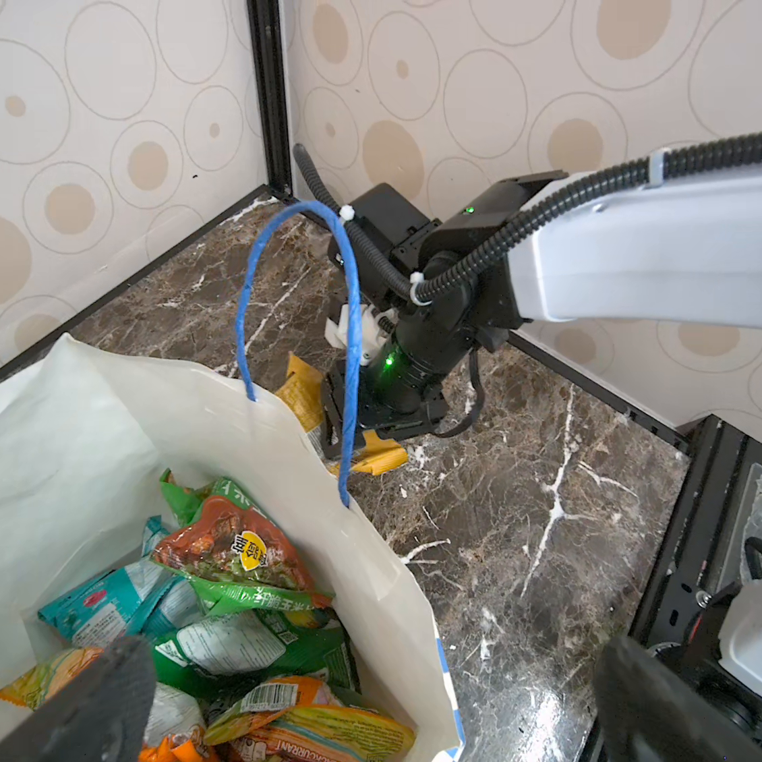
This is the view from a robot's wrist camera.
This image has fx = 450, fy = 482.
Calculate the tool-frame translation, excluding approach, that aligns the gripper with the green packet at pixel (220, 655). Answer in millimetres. 108 millimeters left; 207 millimeters down
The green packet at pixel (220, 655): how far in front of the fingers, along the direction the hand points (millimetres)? Around 154 millimeters
